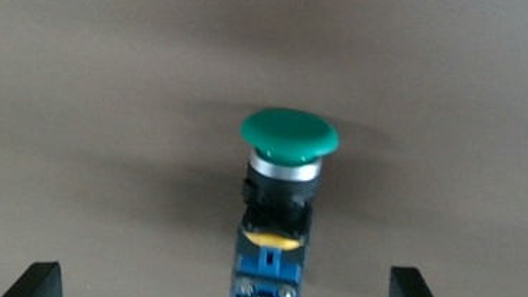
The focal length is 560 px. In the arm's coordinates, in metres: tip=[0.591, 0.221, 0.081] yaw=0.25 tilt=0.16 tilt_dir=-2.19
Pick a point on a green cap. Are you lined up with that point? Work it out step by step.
Green cap: at (287, 136)
Where the gripper would land: (255, 199)
Error right in the image ≈ 0.013 m
Error up in the image ≈ 0.026 m
Image right, in the arm's axes = (cos(yaw), sin(yaw)) = (cos(0.25), sin(0.25)) = (0.969, 0.247)
Image up, in the arm's axes = (-sin(yaw), cos(yaw)) = (-0.247, 0.969)
Move = error right · image right + error up · image up = 0.013 · (0.969, 0.247) + 0.026 · (-0.247, 0.969) = (0.006, 0.028) m
Goal = tip + move = (0.591, 0.221) + (0.006, 0.028) = (0.597, 0.249) m
Distance to move = √(0.006² + 0.028²) = 0.029 m
Lined up (within 0.02 m)? 0.029 ≥ 0.02, so no
